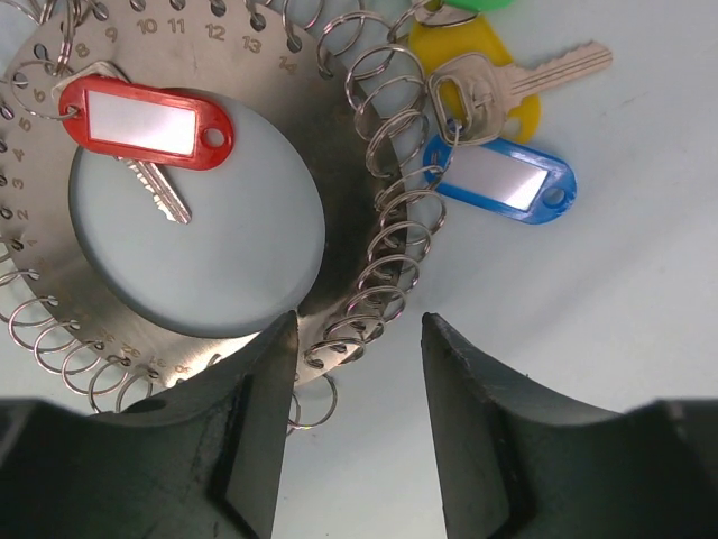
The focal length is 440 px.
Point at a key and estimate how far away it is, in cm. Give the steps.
Location: (491, 90)
Edge pixels: (437, 111), (611, 53)
Size in pixels = sqrt((611 - 437)^2 + (111 - 53)^2) = 183 px
Physical size: about 5.2 cm
Depth = focal length * physical size / size in pixels = 440 * 5.2 / 183 = 12.5 cm
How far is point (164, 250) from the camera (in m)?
0.154
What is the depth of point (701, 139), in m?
0.133
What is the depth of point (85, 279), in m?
0.157
